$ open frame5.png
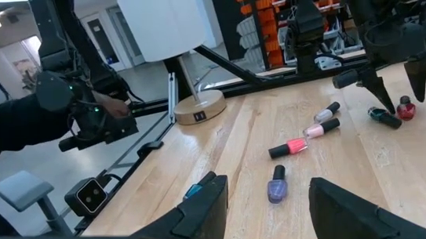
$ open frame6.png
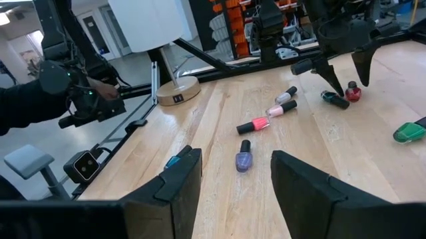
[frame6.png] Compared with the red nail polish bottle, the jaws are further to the left in the image.
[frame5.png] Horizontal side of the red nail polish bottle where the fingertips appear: left
